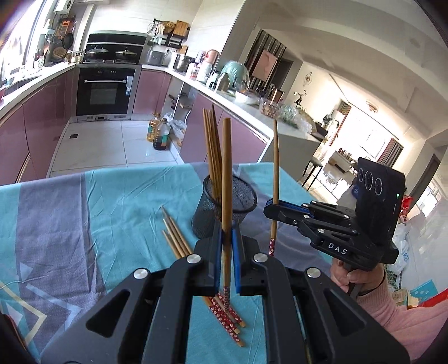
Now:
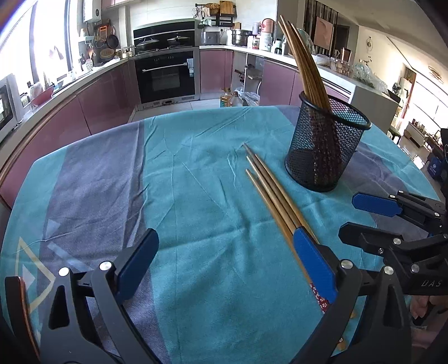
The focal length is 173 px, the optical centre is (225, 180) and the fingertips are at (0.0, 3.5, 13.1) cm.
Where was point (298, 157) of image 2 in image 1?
[201, 218]
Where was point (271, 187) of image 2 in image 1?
[180, 245]
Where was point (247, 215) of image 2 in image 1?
[164, 265]
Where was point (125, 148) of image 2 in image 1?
[72, 202]
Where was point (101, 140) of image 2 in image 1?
[49, 188]
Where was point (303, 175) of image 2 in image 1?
[204, 232]
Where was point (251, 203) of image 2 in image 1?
[166, 257]
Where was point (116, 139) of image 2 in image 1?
[62, 192]
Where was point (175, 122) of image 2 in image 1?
[110, 180]
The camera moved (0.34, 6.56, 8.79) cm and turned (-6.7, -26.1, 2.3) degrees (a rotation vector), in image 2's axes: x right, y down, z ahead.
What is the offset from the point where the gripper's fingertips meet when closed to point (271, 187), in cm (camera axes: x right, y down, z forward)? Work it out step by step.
In image 1: (180, 245)
Lens distortion: too large to triangulate
Depth by eye ≈ 19.2 cm
Right of the camera = (x − centre x) × depth ÷ focal length = (271 − 225) × 19.2 ÷ 173 = 5.1 cm
Down from the camera = (y − centre y) × depth ÷ focal length = (187 − 180) × 19.2 ÷ 173 = 0.8 cm
Offset = (right, down, depth) − fingertips = (5.1, 0.8, 19.2) − (0.0, 3.5, 13.1) = (5.1, -2.7, 6.1) cm
Would the fingertips close on that exact spot? no
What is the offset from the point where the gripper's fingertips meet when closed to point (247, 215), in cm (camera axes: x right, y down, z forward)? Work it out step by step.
In image 1: (164, 265)
Lens distortion: too large to triangulate
Depth by eye ≈ 16.8 cm
Right of the camera = (x − centre x) × depth ÷ focal length = (247 − 225) × 16.8 ÷ 173 = 2.1 cm
Down from the camera = (y − centre y) × depth ÷ focal length = (215 − 180) × 16.8 ÷ 173 = 3.4 cm
Offset = (right, down, depth) − fingertips = (2.1, 3.4, 16.8) − (0.0, 3.5, 13.1) = (2.1, -0.1, 3.7) cm
Would the fingertips close on that exact spot? no
